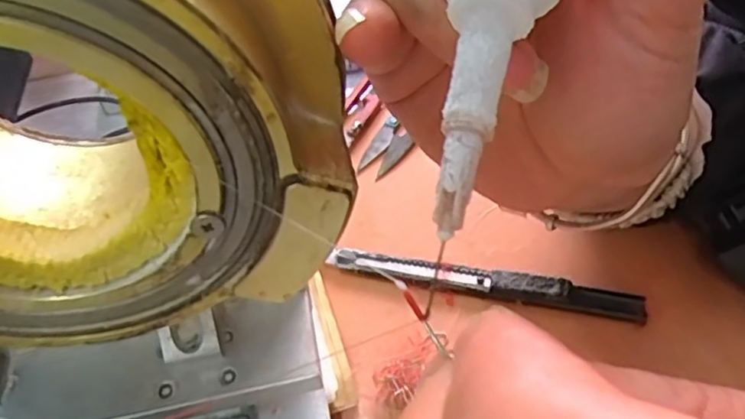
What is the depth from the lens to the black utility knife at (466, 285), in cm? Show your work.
Edges: (329, 256), (646, 309)
True size across the view ≈ 13.4 cm
Size in the image = sqrt((646 - 329)^2 + (309 - 256)^2) = 321 px
Focal length ≈ 610 px
Distance from the camera = focal length * true size / size in the image = 610 * 13.4 / 321 = 25.5 cm
